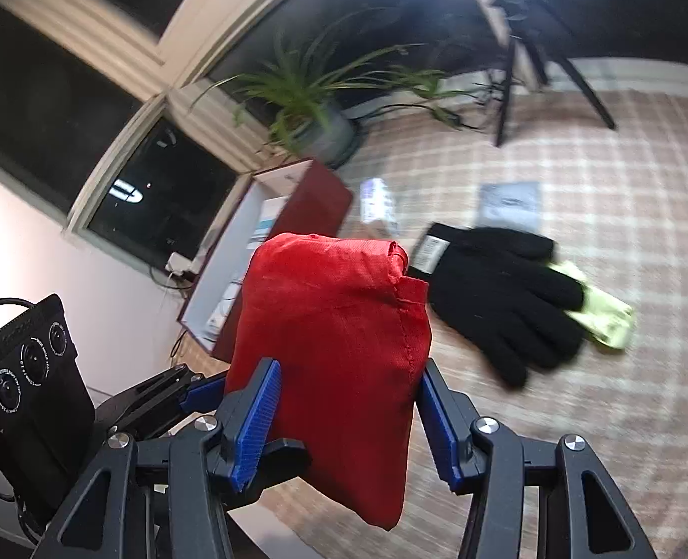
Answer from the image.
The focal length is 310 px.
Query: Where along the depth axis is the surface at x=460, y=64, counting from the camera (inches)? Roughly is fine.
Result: ~16 in
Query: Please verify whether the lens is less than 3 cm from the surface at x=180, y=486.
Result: no
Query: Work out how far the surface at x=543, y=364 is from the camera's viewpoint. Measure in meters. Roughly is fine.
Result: ~0.21 m
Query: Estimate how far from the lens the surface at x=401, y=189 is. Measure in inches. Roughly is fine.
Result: ~17 in
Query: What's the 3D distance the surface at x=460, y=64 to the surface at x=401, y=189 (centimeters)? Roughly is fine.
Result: ~26 cm
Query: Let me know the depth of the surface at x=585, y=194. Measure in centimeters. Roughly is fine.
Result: ~25 cm
